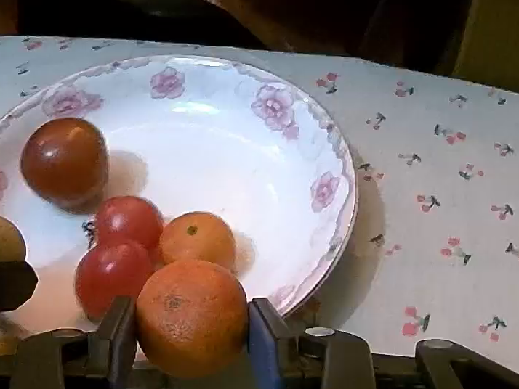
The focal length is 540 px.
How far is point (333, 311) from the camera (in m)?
0.217
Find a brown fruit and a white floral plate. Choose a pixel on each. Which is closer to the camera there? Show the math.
Brown fruit: pixel (190, 308), depth ≈ 13.4 cm
White floral plate: pixel (202, 135), depth ≈ 28.6 cm
Depths: 13.4 < 28.6
Closer to the camera: brown fruit
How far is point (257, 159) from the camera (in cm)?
26.9
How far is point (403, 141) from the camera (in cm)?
28.2
